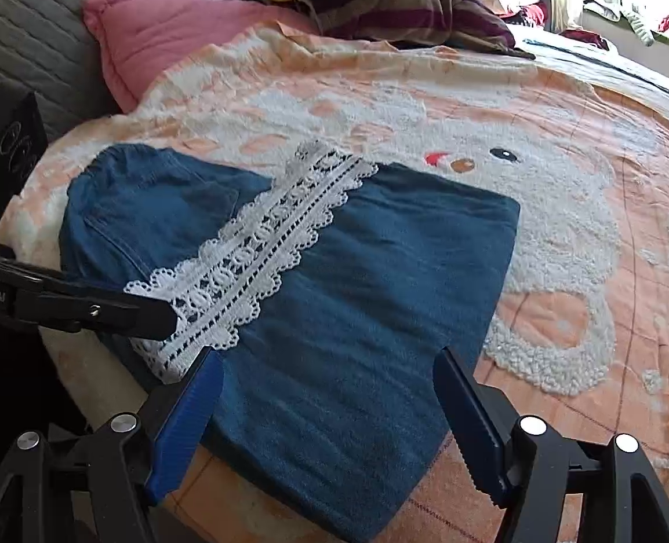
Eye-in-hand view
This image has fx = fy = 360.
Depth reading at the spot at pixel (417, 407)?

143 millimetres.

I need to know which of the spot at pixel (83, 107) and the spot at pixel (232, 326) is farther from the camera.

The spot at pixel (83, 107).

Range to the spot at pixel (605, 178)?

301 millimetres.

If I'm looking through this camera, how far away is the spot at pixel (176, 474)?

68 millimetres.

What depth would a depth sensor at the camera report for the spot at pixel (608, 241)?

231 millimetres.

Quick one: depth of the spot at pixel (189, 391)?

89 millimetres.

